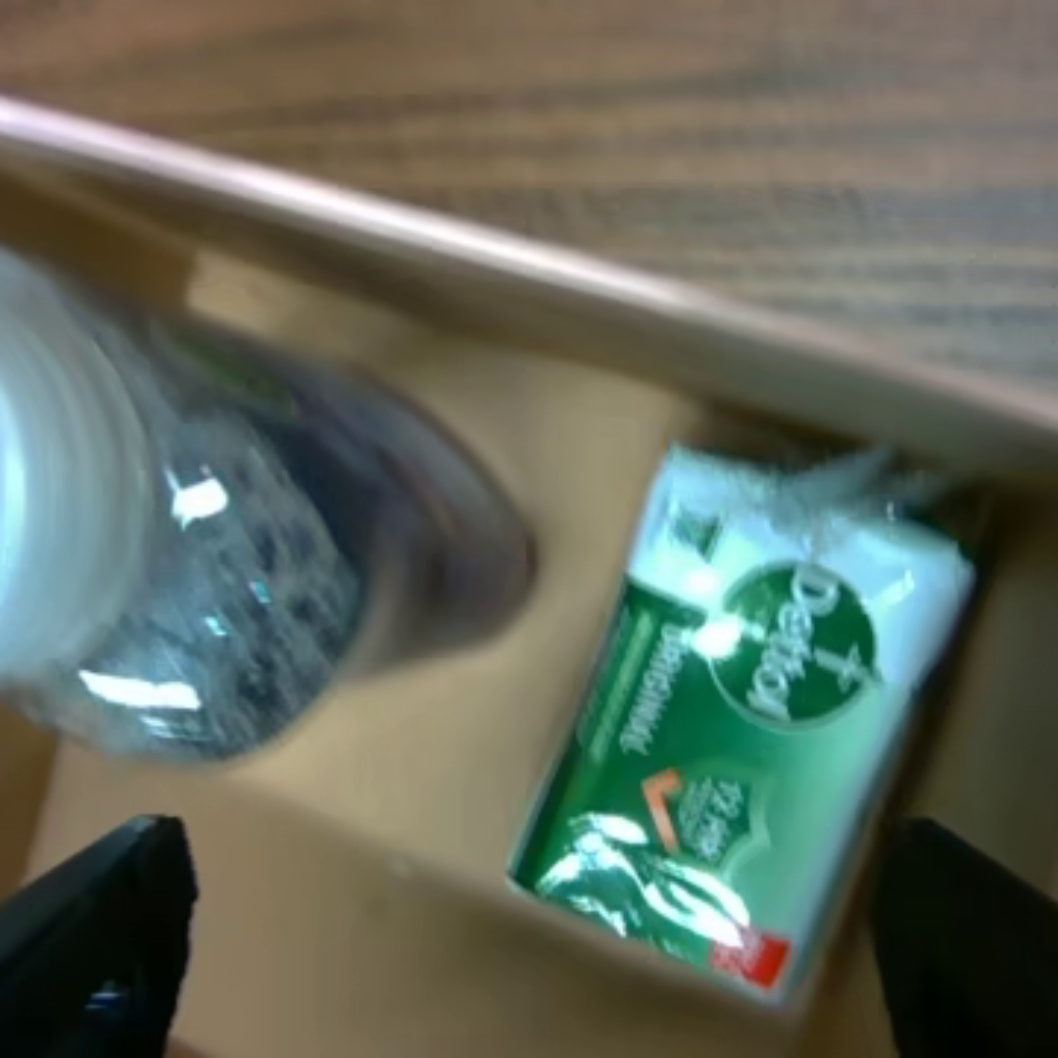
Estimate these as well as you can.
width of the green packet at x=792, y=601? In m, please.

About 0.051 m.

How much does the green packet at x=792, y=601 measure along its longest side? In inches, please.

About 3.6 in.

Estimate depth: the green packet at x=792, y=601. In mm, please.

About 161 mm.

